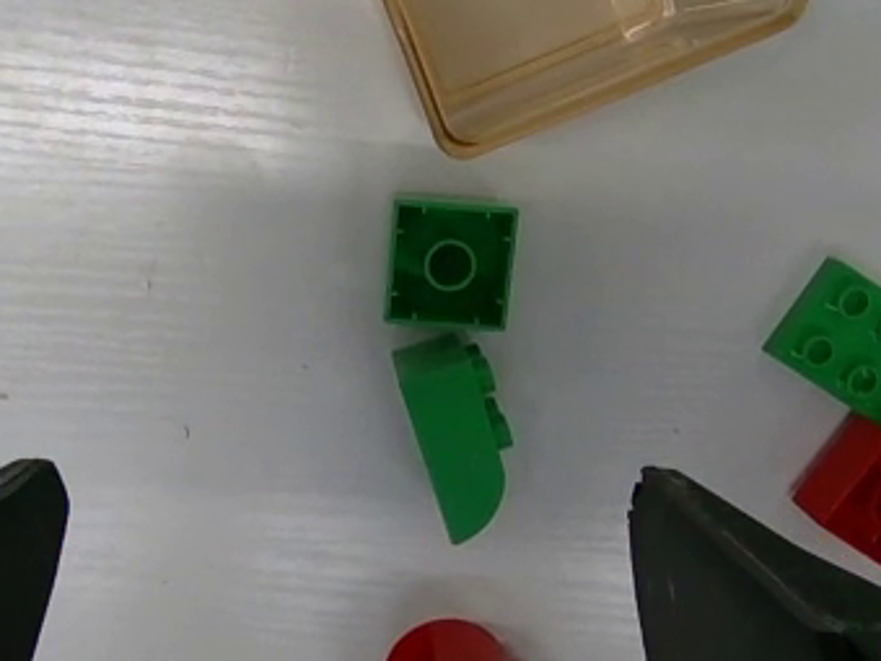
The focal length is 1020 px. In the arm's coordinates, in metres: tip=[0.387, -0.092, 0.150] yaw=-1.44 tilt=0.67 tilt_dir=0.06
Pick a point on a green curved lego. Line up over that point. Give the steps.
Green curved lego: pixel (449, 382)
Spot straight below the gripper: (323, 331)
Error right in the image ≈ 0.031 m
Error up in the image ≈ -0.008 m
Image right, in the arm's axes = (cos(yaw), sin(yaw)) = (cos(-1.44), sin(-1.44)) = (0.130, -0.991)
Image up, in the arm's axes = (-sin(yaw), cos(yaw)) = (0.991, 0.130)
Move = error right × image right + error up × image up = 0.031 × (0.130, -0.991) + (-0.008) × (0.991, 0.130) = (-0.004, -0.032) m
Target = tip + move = (0.387, -0.092) + (-0.004, -0.032) = (0.383, -0.124) m
Distance to move = √((-0.004)² + (-0.032)²) = 0.032 m
Lined up to begin with (within 0.02 m)? 0.032 ≥ 0.02, so no
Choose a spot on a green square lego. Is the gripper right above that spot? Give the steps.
Green square lego: pixel (454, 244)
Spot straight below the gripper: (323, 331)
Error right in the image ≈ 0.033 m
Error up in the image ≈ 0.026 m
Image right, in the arm's axes = (cos(yaw), sin(yaw)) = (cos(-1.44), sin(-1.44)) = (0.130, -0.991)
Image up, in the arm's axes = (-sin(yaw), cos(yaw)) = (0.991, 0.130)
Move = error right × image right + error up × image up = 0.033 × (0.130, -0.991) + 0.026 × (0.991, 0.130) = (0.030, -0.029) m
Target = tip + move = (0.387, -0.092) + (0.030, -0.029) = (0.417, -0.121) m
Distance to move = √(0.030² + (-0.029)²) = 0.042 m
Lined up (within 0.02 m)? 0.042 ≥ 0.02, so no
